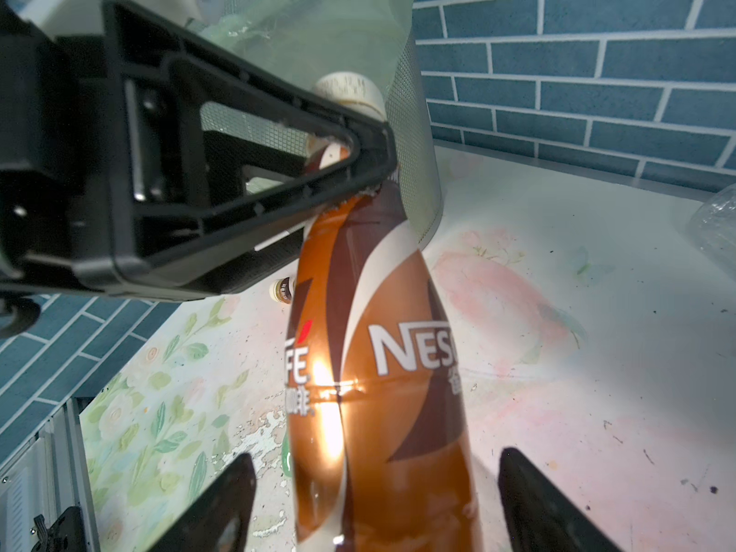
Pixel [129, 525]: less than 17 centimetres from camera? no
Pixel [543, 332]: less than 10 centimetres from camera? no
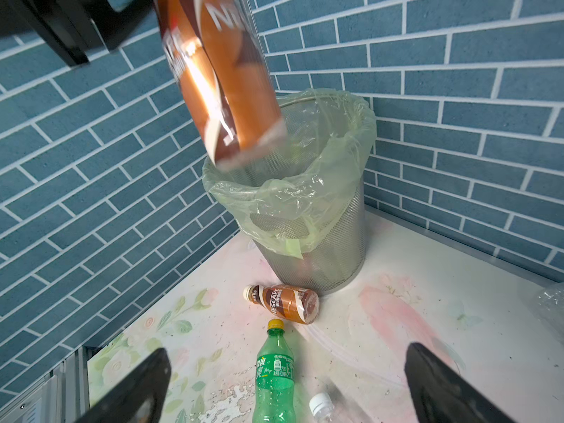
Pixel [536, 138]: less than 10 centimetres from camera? no
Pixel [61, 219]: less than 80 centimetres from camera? yes
